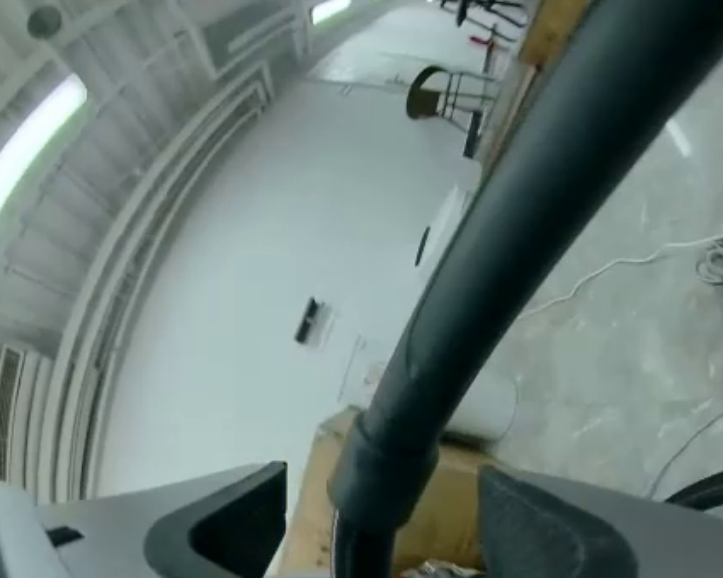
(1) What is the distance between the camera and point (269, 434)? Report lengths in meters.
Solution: 1.337 m
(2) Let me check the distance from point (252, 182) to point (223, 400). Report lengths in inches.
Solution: 69.6 in
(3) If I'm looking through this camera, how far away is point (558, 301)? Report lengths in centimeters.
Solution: 76.1 cm
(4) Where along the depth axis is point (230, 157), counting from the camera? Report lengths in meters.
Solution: 2.322 m
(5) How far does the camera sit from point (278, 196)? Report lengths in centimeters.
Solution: 204.6 cm
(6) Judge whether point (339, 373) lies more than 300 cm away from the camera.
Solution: no
